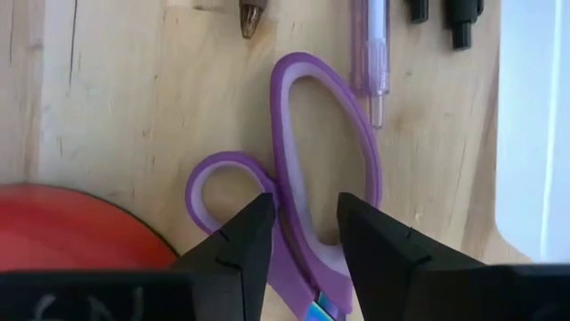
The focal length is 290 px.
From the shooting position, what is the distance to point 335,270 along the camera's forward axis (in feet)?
0.358

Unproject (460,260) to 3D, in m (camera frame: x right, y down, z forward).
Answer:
(0.037, 0.021, 0.061)

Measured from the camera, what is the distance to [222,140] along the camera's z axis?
0.112 m

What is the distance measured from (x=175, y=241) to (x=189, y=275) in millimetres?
90

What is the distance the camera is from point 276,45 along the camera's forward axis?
0.353ft

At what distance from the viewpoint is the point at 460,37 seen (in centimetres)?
10.5

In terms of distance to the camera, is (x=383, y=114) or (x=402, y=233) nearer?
(x=402, y=233)

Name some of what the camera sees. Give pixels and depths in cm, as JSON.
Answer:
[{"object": "purple-handled scissors", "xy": [287, 178], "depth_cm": 10.3}]

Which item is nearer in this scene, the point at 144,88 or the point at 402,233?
the point at 402,233

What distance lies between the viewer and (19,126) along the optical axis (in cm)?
11.0

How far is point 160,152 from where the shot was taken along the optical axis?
0.367ft

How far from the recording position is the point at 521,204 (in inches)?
4.55

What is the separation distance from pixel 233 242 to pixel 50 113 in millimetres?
96

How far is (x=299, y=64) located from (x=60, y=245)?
104 mm

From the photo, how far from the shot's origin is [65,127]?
11.0 centimetres

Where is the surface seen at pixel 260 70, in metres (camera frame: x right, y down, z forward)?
(-0.009, -0.034, 0.109)

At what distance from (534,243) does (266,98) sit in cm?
12.4
